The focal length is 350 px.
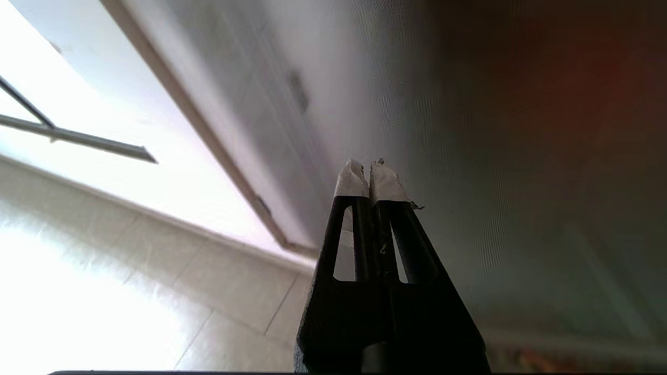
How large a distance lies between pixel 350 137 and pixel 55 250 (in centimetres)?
231.2

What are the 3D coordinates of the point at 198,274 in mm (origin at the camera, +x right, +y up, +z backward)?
(-651, -422, -1681)

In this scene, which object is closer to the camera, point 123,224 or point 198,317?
point 198,317

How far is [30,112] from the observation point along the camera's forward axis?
1.847m

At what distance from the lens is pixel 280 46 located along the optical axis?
0.626 metres

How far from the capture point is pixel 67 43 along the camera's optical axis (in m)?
0.927

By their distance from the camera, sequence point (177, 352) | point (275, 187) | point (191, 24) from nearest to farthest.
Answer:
point (191, 24), point (275, 187), point (177, 352)

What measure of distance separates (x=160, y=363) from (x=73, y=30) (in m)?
1.265

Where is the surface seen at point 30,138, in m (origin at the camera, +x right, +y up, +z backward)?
(-1.876, 0.305, -2.154)

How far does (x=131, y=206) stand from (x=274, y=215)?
1.374 meters

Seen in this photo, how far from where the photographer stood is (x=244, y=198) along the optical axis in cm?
119.0

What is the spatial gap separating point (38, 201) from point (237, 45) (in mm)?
2783

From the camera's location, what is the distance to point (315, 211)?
108.6 cm

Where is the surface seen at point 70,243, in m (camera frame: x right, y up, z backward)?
(-1.624, -0.344, -2.147)

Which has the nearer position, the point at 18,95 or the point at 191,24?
the point at 191,24

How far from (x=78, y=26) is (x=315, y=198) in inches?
28.32

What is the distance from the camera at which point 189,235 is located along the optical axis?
6.144 feet

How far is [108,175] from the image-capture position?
73.58 inches

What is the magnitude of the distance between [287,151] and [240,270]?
0.930 m

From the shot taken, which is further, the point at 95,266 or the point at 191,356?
the point at 95,266

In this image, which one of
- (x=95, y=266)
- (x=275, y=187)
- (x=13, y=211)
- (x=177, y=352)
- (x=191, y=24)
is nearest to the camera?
(x=191, y=24)

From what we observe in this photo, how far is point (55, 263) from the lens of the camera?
2.071m

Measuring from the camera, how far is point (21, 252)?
2246 millimetres
